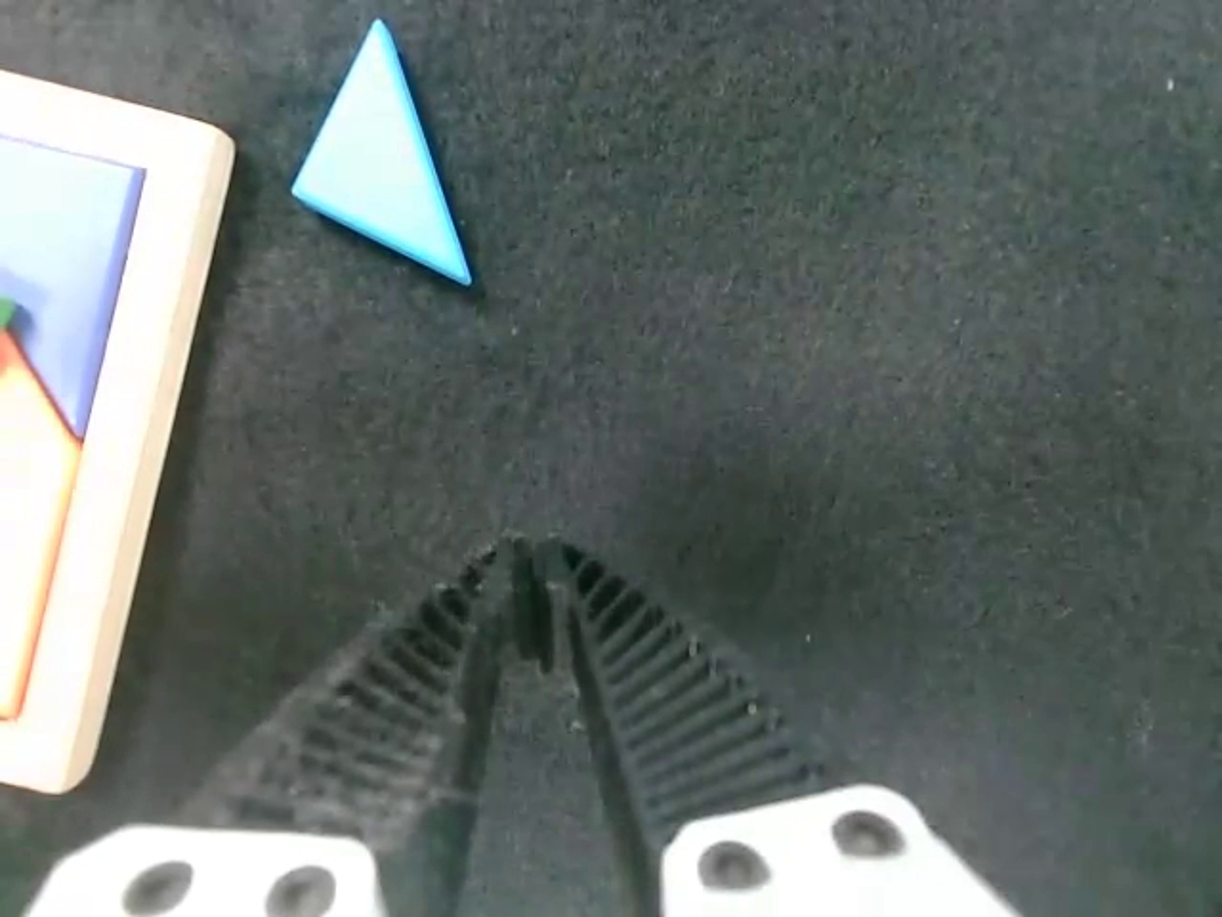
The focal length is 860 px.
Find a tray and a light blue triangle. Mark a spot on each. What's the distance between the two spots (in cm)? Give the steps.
Tray: at (134, 381), depth: about 15.3 cm
Light blue triangle: at (386, 167), depth: about 15.1 cm
Gap across the image: about 5.8 cm
Depth gap = 15.3 - 15.1 = 0.2 cm
Distance = sqrt(gap across the image^2 + depth gap^2) = sqrt(5.8^2 + 0.2^2) = 5.8 cm
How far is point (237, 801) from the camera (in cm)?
8.6
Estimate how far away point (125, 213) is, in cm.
15.2
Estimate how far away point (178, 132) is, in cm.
15.2
